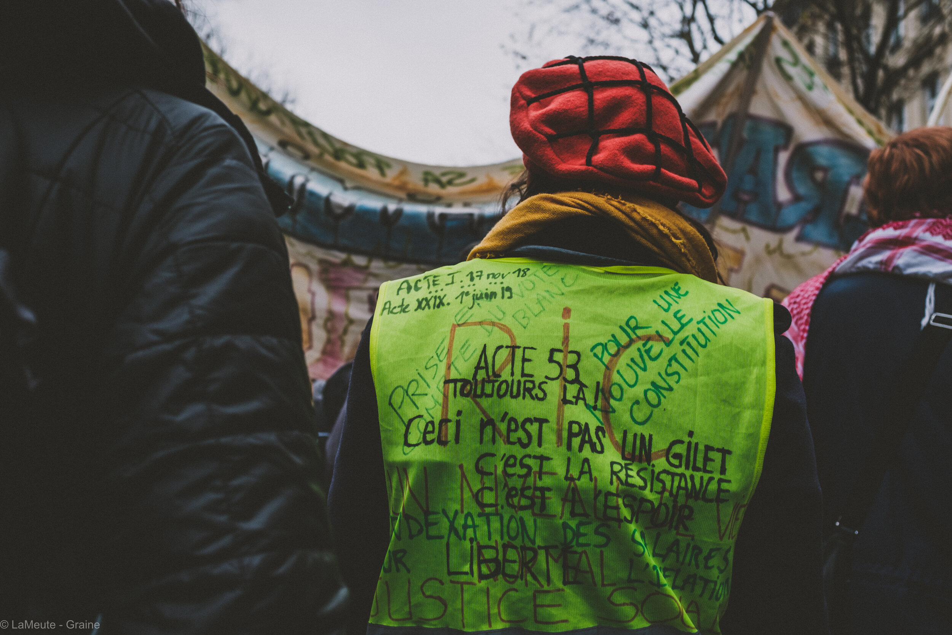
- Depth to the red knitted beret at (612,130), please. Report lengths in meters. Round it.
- 1.08 meters
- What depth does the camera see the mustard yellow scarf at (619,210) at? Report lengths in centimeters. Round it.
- 102 centimeters
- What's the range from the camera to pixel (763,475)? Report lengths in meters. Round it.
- 0.99 meters
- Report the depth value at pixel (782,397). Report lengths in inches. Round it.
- 38 inches
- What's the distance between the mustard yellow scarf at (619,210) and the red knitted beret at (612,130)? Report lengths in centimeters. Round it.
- 12 centimeters
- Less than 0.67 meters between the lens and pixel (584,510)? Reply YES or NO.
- NO
